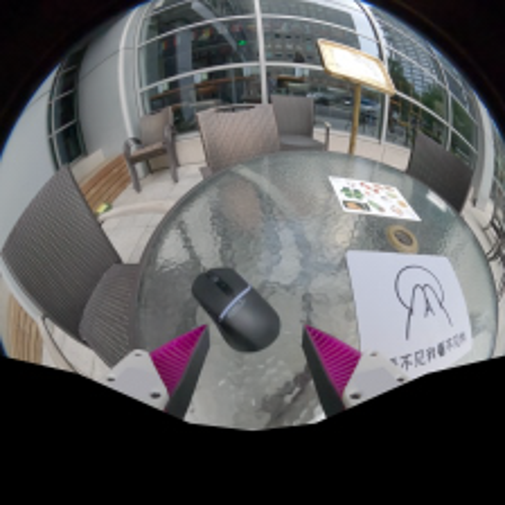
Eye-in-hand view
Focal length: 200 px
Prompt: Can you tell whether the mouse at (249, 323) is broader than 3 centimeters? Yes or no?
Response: yes

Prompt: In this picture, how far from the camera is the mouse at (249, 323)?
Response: 185 millimeters

